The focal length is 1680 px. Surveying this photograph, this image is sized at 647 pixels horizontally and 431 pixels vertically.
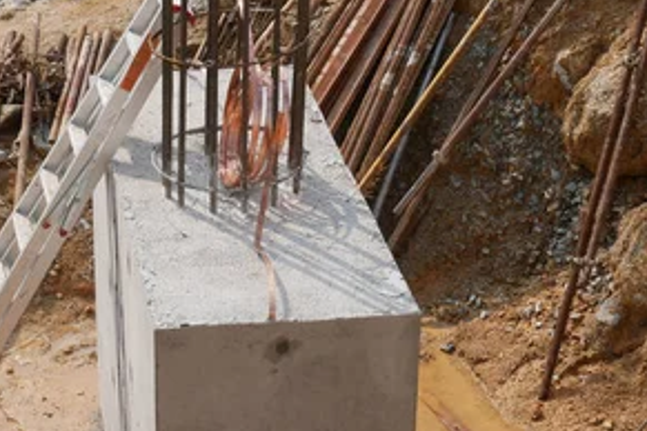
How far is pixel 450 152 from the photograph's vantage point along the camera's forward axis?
1207 centimetres

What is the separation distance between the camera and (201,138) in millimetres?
9189

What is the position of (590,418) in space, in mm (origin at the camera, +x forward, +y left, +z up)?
(10725, -1697, -1295)

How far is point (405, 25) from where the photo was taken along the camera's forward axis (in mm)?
12372

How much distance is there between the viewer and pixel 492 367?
37.1 ft

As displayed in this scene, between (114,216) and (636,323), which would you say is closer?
(114,216)

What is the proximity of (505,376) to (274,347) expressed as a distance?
3.88m

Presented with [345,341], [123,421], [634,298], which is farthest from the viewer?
[634,298]

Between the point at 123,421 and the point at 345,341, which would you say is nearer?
the point at 345,341

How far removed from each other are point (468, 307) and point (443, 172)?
110 cm

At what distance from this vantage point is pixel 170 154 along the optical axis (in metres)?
8.64

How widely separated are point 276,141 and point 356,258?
0.87 metres

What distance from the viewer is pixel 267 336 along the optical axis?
299 inches

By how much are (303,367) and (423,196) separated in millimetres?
4738

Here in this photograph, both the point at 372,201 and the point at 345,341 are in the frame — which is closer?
the point at 345,341

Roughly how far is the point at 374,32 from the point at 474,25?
0.82 m

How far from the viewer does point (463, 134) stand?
12007 millimetres

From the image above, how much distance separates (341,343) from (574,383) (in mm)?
3689

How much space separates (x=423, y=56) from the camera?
12322 millimetres

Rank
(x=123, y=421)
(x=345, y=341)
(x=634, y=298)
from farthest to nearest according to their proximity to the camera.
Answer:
(x=634, y=298) → (x=123, y=421) → (x=345, y=341)

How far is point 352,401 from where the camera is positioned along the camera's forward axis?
7.81 meters

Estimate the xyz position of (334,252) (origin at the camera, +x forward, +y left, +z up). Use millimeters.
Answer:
(8197, -54, -179)

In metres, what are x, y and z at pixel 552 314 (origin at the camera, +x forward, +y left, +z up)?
(11.43, -1.55, -0.67)
